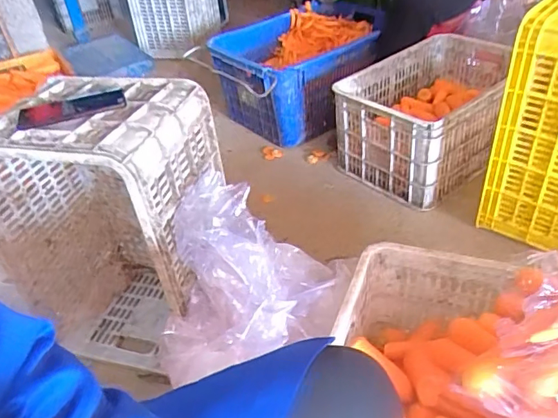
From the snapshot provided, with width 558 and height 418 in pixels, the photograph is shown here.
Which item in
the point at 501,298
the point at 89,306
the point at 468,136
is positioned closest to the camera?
the point at 501,298

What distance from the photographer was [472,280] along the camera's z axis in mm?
786

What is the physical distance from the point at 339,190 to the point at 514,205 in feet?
1.69

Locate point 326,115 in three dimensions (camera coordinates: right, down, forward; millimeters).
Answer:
(148, -290, 1521)

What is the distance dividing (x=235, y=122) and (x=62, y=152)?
3.531ft

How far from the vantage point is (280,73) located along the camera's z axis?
1.45m

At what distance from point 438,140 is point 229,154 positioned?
0.74 meters

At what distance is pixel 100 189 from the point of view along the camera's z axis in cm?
111.1

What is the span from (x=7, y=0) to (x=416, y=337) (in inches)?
82.40

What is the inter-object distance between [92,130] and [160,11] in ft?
5.83

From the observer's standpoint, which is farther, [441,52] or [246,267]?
[441,52]

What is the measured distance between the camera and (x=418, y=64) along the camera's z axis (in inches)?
57.65

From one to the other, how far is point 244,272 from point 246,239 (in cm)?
5.3

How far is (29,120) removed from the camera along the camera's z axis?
815 millimetres

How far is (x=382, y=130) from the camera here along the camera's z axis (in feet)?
4.19

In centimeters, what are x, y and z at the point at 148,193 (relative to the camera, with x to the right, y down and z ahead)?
(-19.2, -2.2, 72.6)

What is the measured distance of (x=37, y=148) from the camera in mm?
717

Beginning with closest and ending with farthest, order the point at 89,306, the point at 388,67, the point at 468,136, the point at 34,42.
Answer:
the point at 89,306, the point at 468,136, the point at 388,67, the point at 34,42

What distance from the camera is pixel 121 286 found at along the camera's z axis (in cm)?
117.1

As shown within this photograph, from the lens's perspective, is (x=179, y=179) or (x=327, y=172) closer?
(x=179, y=179)

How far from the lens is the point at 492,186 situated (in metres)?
1.14

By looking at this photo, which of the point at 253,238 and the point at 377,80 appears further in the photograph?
the point at 377,80

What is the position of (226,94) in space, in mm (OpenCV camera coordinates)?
(-178, -393, 1682)
